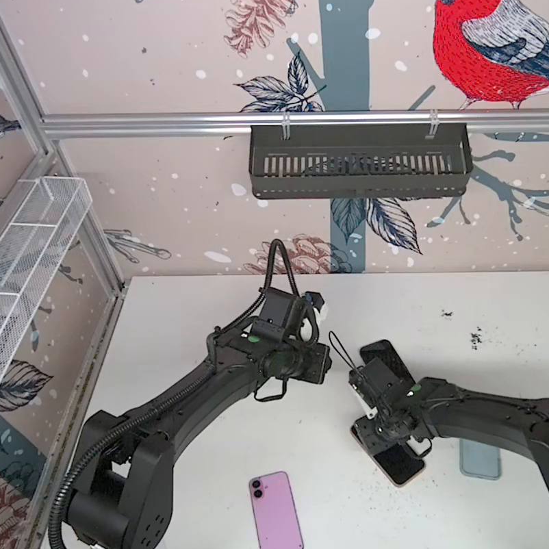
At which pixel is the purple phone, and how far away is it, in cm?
(277, 530), 85.5 cm
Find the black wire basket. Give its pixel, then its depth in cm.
(283, 163), 95.8 cm
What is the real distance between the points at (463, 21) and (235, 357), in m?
0.69
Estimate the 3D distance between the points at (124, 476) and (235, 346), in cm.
21.0
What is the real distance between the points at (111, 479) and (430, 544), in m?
0.57
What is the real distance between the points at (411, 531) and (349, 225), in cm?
67.4
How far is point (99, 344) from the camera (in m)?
1.18
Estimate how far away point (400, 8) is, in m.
0.84
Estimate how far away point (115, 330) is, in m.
1.15
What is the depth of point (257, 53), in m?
0.88
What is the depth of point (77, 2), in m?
0.81
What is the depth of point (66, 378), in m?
1.09
